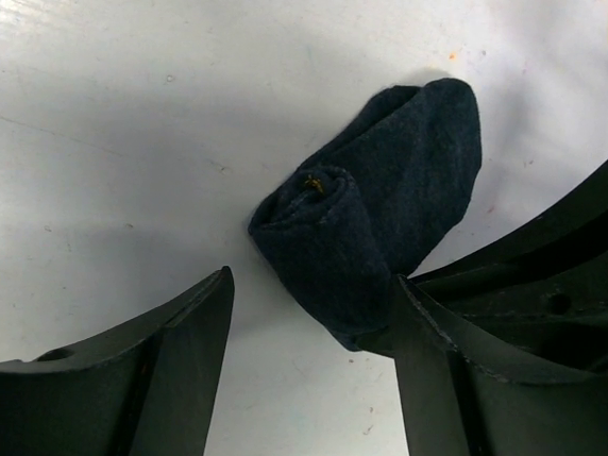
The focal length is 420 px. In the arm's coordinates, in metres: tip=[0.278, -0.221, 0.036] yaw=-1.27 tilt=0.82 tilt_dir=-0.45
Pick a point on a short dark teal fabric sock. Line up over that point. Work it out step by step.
Short dark teal fabric sock: pixel (365, 208)
Where the gripper would land: (295, 272)
Offset right in the picture ≈ 0.032 m
Offset up in the picture ≈ 0.021 m
Picture right, in the arm's axes = (cos(yaw), sin(yaw)) = (cos(-1.27), sin(-1.27)) = (0.296, -0.955)
Picture up, in the arm's axes = (-sin(yaw), cos(yaw)) = (0.955, 0.296)
Move = offset right × picture right + offset up × picture up = 0.032 × (0.296, -0.955) + 0.021 × (0.955, 0.296) = (0.030, -0.024) m
Goal = tip + move = (0.278, -0.221) + (0.030, -0.024) = (0.308, -0.245) m
Distance to move = √(0.030² + (-0.024)²) = 0.038 m
Lined up already (within 0.02 m)? 0.038 ≥ 0.02, so no
